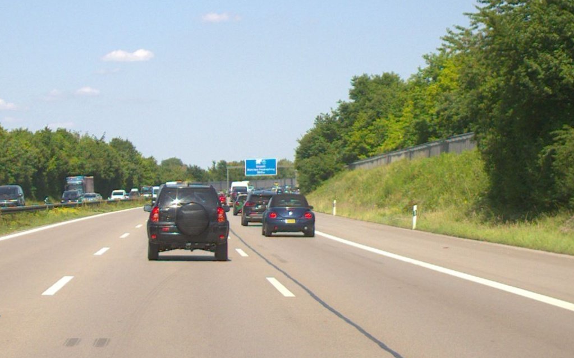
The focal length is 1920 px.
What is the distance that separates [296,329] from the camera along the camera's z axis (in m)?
20.8

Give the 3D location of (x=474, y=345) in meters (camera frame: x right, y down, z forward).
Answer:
(1.87, 1.65, 19.24)

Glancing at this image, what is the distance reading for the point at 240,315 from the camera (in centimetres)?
2320

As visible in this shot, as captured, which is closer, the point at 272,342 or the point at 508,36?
the point at 272,342

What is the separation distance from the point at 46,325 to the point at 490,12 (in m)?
60.7

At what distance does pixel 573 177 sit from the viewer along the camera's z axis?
68418 millimetres

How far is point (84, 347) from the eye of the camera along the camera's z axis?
18.5 metres

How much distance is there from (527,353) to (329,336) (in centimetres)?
252

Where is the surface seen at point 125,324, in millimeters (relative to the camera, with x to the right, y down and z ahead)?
(-1792, 1615, 21336)

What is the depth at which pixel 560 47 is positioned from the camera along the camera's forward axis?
219ft

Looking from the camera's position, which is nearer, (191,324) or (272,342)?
(272,342)

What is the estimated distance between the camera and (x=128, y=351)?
58.6 ft

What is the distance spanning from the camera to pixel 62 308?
2427cm

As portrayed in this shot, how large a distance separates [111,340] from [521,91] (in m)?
52.2

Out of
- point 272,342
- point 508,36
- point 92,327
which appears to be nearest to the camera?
point 272,342

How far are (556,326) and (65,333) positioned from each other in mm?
5642

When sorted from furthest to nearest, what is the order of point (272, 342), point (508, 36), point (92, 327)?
point (508, 36)
point (92, 327)
point (272, 342)

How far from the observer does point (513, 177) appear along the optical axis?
259 feet

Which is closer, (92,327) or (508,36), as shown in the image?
(92,327)

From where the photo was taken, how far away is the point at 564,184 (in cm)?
6988

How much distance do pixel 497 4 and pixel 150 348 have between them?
5037 cm

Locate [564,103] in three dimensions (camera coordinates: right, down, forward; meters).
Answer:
(9.84, -2.68, 69.08)

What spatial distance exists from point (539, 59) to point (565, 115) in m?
2.19
